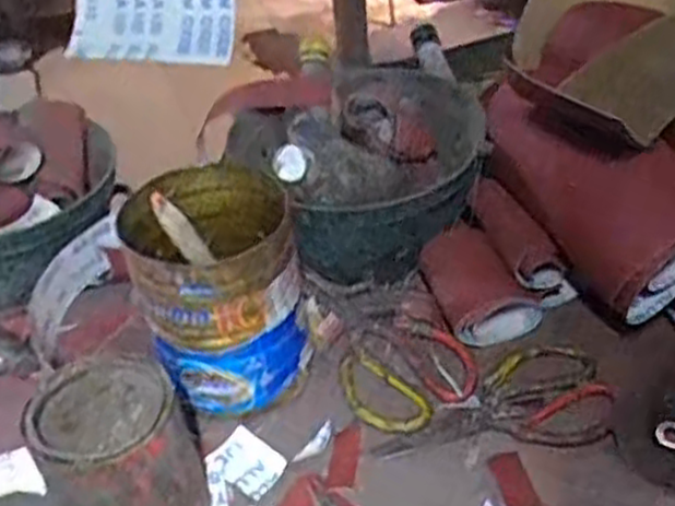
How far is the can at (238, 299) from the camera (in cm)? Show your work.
Opposite edges: (188, 166), (252, 413)
Actual size ≈ 20.3 cm
Size in pixels = √((252 − 188)² + (413 − 166)²) = 255 px
Focal length ≈ 850 px
Depth = focal length × actual size / size in pixels = 850 × 20.3 / 255 = 67.7 cm
